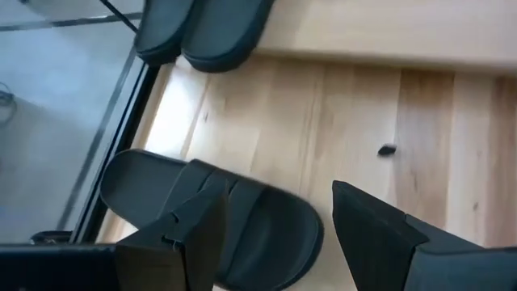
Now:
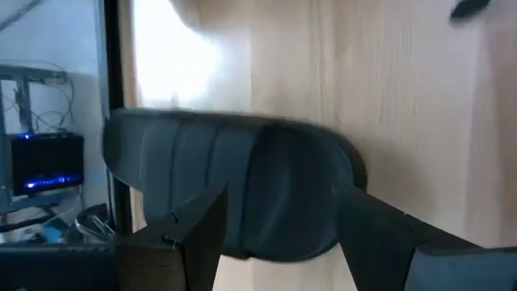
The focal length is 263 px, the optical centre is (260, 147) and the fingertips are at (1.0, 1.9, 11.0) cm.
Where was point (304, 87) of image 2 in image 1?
[291, 170]
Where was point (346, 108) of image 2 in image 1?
[316, 189]
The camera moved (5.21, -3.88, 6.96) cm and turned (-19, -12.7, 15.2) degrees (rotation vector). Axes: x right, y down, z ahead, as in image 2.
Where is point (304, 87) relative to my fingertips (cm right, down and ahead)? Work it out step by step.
In image 1: (291, 170)
Lens distortion: small
Corrected for the turn = (291, 170) rotated by (19, 12.7, -15.2) degrees = (348, 63)
Shift in x = 348 - 304 = 44 px
Pixels from centre = 348 - 260 = 88 px
Depth = (focal length · move right - pixels from centre · move ahead) / shift = (263 · 5.21 - 88 · 6.96) / 44 = (1370.23 - 612.48) / 44 = 757.75 / 44 = 17.2 cm
Right of the camera = (x - centre x) · depth / focal length = (304 - 260) · 17.2 / 263 = 2.9 cm
Down from the camera = (y - centre y) · depth / focal length = (87 - 147) · 17.2 / 263 = -3.9 cm
Offset = (right, down, depth) - fingertips = (2.9, -3.9, 17.2) - (1.0, 1.9, 11.0) = (1.9, -5.8, 6.2) cm
Between the fingers? no
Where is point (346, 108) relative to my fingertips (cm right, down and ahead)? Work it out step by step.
In image 1: (316, 189)
Lens distortion: small
Corrected for the turn = (316, 189) rotated by (19, 12.7, -15.2) degrees = (380, 75)
Shift in x = 380 - 346 = 34 px
Pixels from centre = 380 - 260 = 120 px
Depth = (focal length · move right - pixels from centre · move ahead) / shift = (263 · 5.21 - 120 · 6.96) / 34 = (1370.23 - 835.2) / 34 = 535.03 / 34 = 15.7 cm
Right of the camera = (x - centre x) · depth / focal length = (346 - 260) · 15.7 / 263 = 5.1 cm
Down from the camera = (y - centre y) · depth / focal length = (108 - 147) · 15.7 / 263 = -2.3 cm
Offset = (right, down, depth) - fingertips = (5.1, -2.3, 15.7) - (1.0, 1.9, 11.0) = (4.1, -4.2, 4.7) cm
Between the fingers? no
